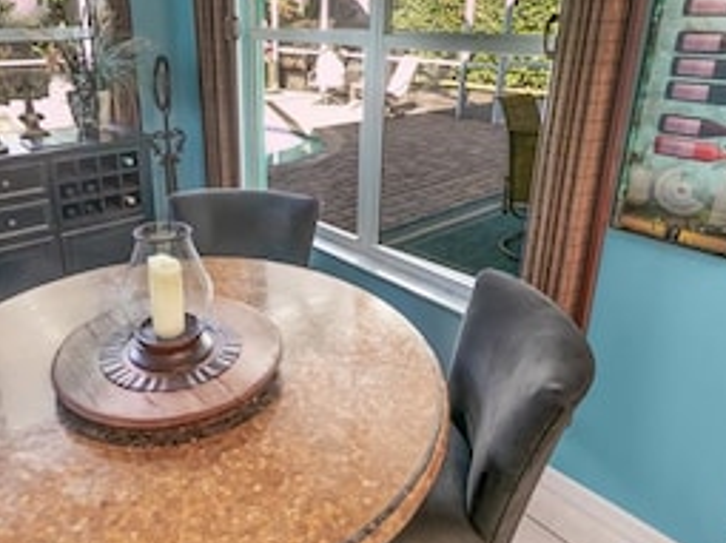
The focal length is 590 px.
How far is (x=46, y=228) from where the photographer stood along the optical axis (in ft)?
8.00

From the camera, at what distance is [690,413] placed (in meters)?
1.75

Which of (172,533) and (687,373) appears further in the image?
(687,373)

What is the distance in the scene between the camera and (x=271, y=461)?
38.7 inches

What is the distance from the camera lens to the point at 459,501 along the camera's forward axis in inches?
51.4

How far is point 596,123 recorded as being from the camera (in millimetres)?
1588

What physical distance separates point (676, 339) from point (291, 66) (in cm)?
245

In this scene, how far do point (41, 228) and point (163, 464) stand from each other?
1.90m

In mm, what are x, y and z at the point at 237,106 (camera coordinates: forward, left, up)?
(2763, 643, 825)

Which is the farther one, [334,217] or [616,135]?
[334,217]

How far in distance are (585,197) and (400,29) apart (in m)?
0.96

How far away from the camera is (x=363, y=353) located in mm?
1284

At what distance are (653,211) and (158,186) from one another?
2601 mm

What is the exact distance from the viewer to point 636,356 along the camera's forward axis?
1802 millimetres

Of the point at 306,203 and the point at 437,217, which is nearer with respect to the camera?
the point at 306,203

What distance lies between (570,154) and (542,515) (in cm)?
115

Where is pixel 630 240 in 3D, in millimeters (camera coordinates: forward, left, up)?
(1709, -696, 104)

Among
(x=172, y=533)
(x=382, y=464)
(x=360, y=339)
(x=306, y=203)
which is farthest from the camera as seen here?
(x=306, y=203)

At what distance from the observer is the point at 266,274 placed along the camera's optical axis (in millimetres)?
1615

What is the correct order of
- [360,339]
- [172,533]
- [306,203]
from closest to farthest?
[172,533] < [360,339] < [306,203]

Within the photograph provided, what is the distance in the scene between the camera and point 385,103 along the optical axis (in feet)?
7.72

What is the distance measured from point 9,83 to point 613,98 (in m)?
2.72

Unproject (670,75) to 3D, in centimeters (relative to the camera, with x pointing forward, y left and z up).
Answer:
(151, -72, 49)
